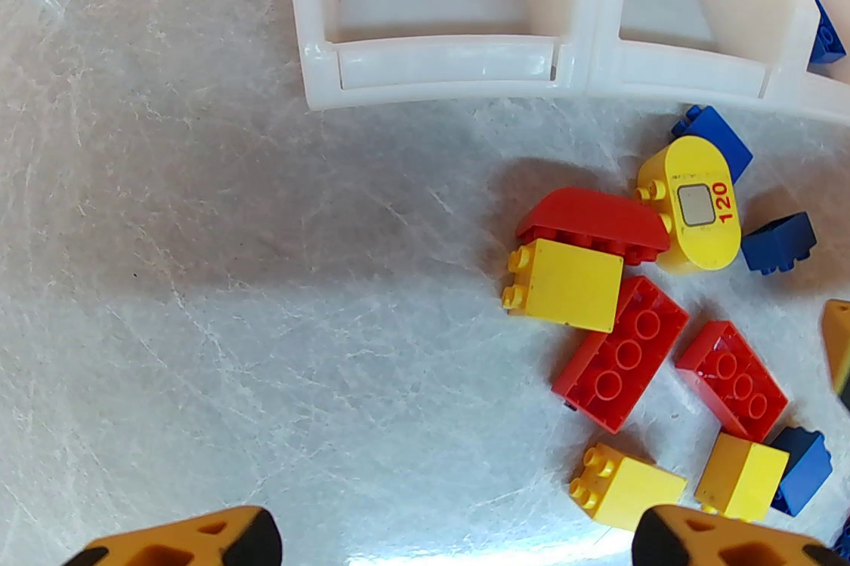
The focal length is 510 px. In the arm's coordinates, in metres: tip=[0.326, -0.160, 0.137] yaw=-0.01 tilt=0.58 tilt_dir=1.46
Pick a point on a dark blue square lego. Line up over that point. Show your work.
Dark blue square lego: at (811, 462)
Spot straight below the gripper: (398, 410)
Gap right in the picture ≈ 0.215 m
Gap up in the picture ≈ -0.043 m
Picture right, in the arm's axes = (cos(yaw), sin(yaw)) = (cos(-0.01), sin(-0.01)) = (1.000, -0.010)
Picture up, in the arm's axes = (-sin(yaw), cos(yaw)) = (0.010, 1.000)
Move = gap right * picture right + gap up * picture up = 0.215 * (1.000, -0.010) + (-0.043) * (0.010, 1.000) = (0.215, -0.045) m
Goal = tip + move = (0.326, -0.160) + (0.215, -0.045) = (0.541, -0.205) m
Length of the move = sqrt(0.215^2 + (-0.045)^2) = 0.220 m
Lined up before the move (within 0.02 m)? 0.220 >= 0.02, so no
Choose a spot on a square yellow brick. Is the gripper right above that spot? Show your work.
Square yellow brick: at (743, 472)
Spot straight below the gripper: (398, 410)
Gap right in the picture ≈ 0.162 m
Gap up in the picture ≈ -0.037 m
Picture right, in the arm's axes = (cos(yaw), sin(yaw)) = (cos(-0.01), sin(-0.01)) = (1.000, -0.010)
Picture up, in the arm's axes = (-sin(yaw), cos(yaw)) = (0.010, 1.000)
Move = gap right * picture right + gap up * picture up = 0.162 * (1.000, -0.010) + (-0.037) * (0.010, 1.000) = (0.162, -0.039) m
Goal = tip + move = (0.326, -0.160) + (0.162, -0.039) = (0.488, -0.199) m
Length of the move = sqrt(0.162^2 + (-0.039)^2) = 0.167 m
Lined up (within 0.02 m)? 0.167 >= 0.02, so no
